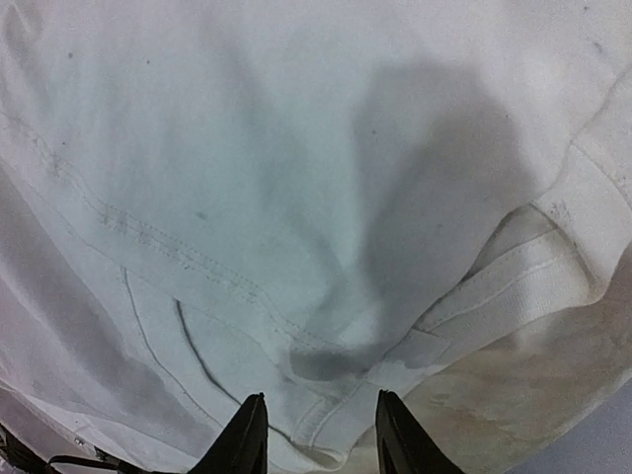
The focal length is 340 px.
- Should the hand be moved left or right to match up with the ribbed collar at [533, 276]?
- Right
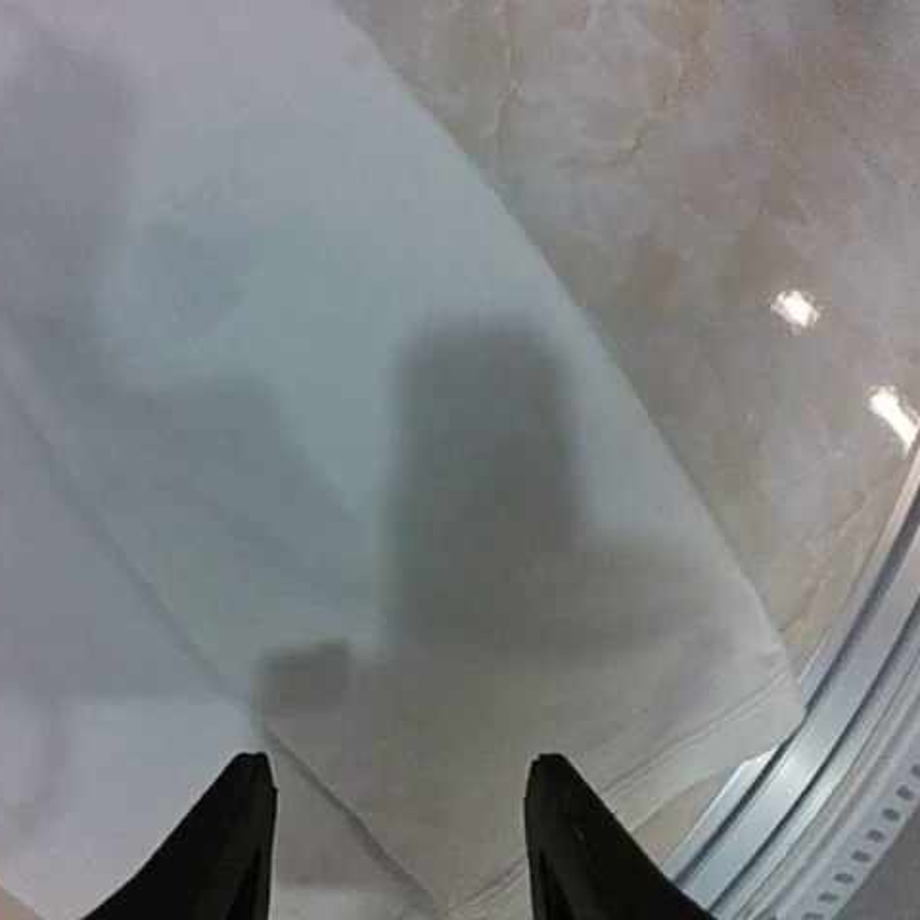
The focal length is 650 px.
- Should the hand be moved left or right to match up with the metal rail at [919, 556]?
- Right
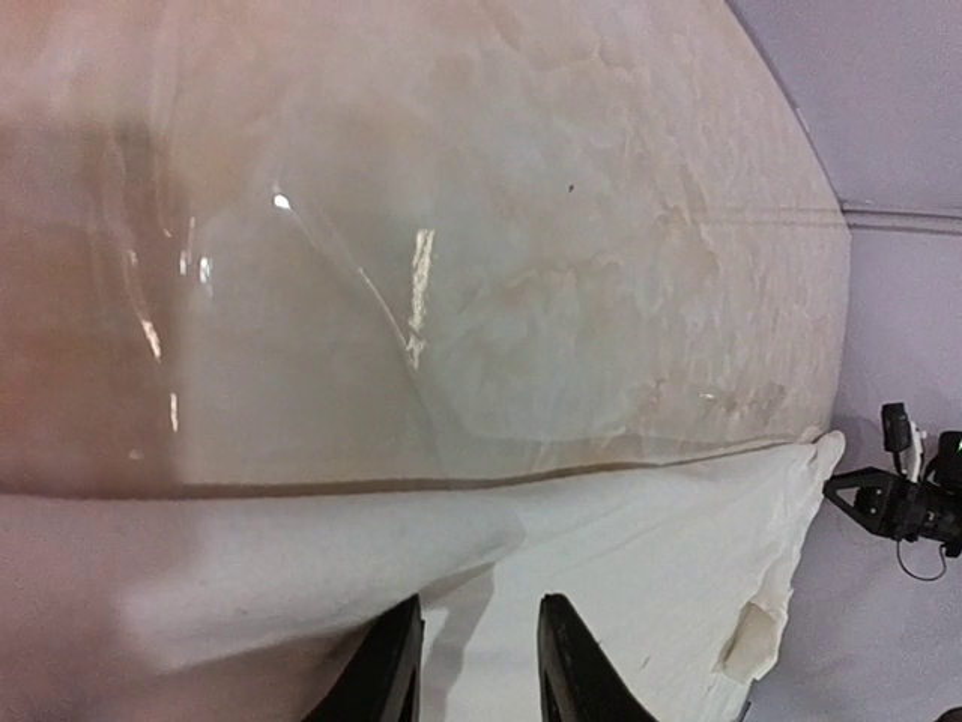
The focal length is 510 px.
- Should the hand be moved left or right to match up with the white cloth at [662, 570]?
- Right
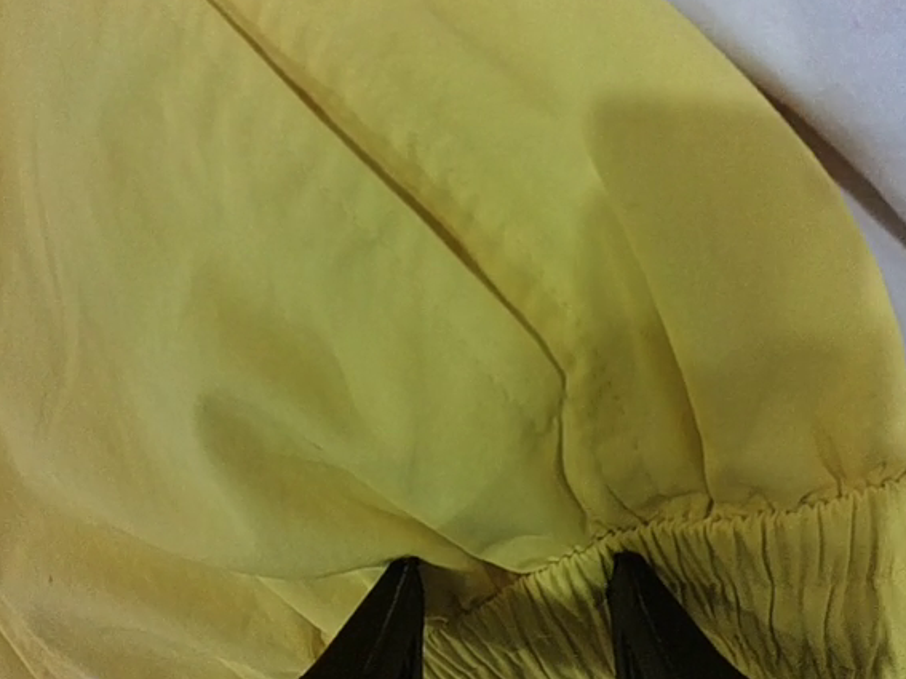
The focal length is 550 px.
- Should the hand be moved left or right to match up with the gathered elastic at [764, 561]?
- Right
